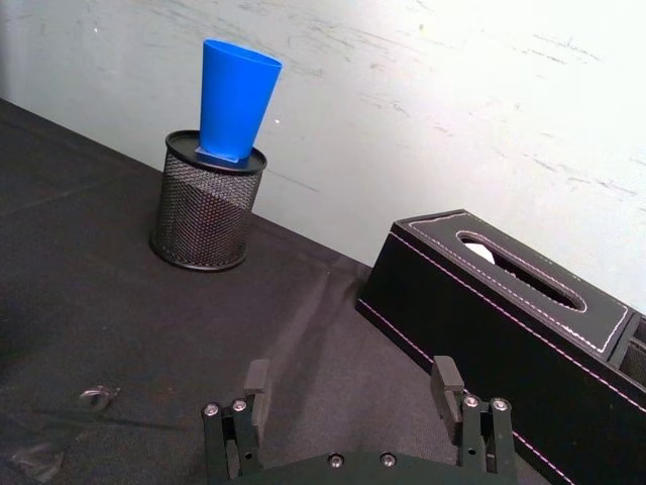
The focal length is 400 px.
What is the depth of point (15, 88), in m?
0.87
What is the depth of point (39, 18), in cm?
78.3
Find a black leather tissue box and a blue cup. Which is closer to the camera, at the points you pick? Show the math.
Black leather tissue box: at (505, 293), depth ≈ 27.6 cm
Blue cup: at (235, 100), depth ≈ 30.3 cm
Comparison: 27.6 < 30.3
Answer: black leather tissue box
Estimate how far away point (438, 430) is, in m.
0.28
